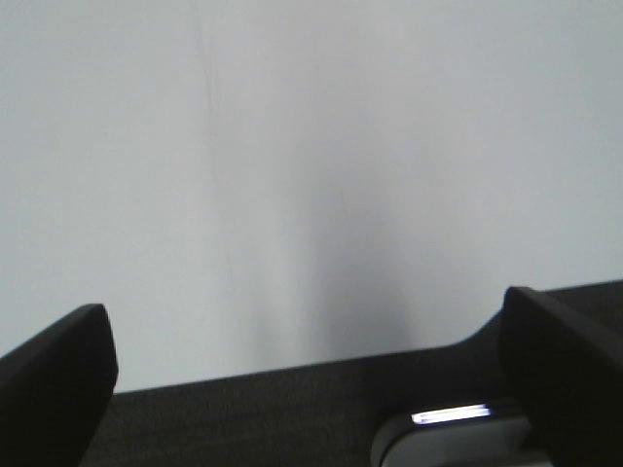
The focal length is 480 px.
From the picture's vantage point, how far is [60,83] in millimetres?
344

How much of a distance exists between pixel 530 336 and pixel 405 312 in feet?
0.663

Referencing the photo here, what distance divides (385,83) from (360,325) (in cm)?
16.6

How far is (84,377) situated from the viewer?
106mm

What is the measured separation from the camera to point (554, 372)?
0.325 feet

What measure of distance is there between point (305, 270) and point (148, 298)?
4.07 inches

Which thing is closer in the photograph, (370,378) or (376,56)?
(370,378)

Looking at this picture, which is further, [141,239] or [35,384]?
[141,239]

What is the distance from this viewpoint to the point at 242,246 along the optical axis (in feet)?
1.044

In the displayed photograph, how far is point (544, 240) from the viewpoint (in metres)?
0.313

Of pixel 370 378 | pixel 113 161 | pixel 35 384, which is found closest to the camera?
pixel 35 384

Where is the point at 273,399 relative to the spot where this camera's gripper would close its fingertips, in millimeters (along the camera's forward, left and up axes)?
(171, 22, -81)

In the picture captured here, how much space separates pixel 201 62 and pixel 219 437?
0.248 m

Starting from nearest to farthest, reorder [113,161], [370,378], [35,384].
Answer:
[35,384]
[370,378]
[113,161]

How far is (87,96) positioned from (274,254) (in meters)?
0.175

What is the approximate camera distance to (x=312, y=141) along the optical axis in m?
0.330

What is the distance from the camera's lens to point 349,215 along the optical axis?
0.320 metres

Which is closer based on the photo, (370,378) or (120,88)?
(370,378)

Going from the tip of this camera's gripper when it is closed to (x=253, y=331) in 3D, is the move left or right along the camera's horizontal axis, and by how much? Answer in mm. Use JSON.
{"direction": "left", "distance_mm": 36}

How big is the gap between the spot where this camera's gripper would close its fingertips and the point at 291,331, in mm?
190

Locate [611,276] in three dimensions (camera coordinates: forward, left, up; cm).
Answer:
(30.6, -19.1, -4.1)

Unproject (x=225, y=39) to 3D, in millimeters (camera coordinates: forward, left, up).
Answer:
(345, 60, 124)

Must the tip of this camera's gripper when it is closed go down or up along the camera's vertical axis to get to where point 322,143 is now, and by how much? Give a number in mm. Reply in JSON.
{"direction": "up", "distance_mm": 79}

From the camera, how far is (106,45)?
0.347 metres

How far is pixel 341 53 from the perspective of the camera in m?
0.341

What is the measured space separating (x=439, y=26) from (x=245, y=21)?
0.138m

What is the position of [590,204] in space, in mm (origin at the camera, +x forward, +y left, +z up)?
(316, -183, 5)
